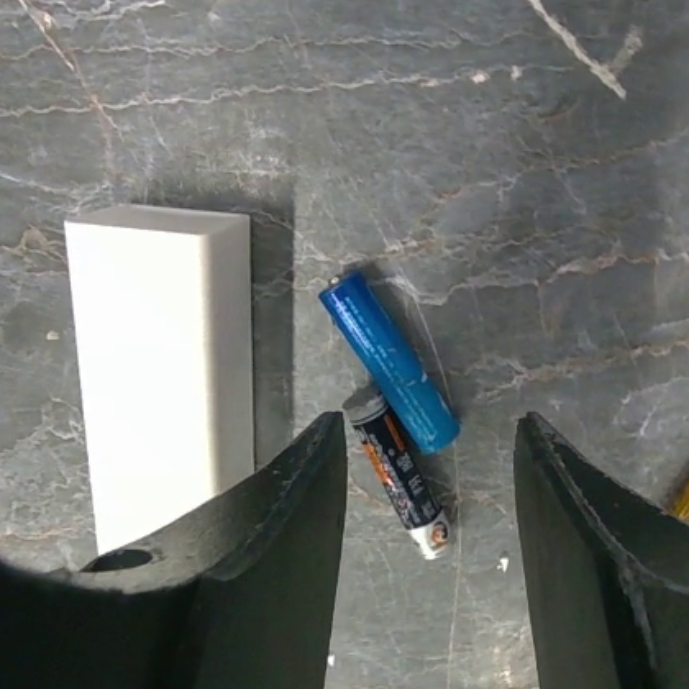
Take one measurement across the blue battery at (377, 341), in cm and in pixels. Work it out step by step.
True size ≈ 4.3 cm
Edge pixels: (336, 279), (445, 445)
Size in pixels = sqrt((445 - 336)^2 + (445 - 279)^2) = 199 px
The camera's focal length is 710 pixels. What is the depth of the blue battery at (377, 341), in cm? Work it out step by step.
Distance = focal length * true size / size in pixels = 710 * 4.3 / 199 = 15.3 cm
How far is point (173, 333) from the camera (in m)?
0.136
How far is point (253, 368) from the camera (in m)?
0.164
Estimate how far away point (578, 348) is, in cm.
15.4
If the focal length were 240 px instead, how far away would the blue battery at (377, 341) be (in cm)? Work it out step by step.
Distance = focal length * true size / size in pixels = 240 * 4.3 / 199 = 5.2 cm
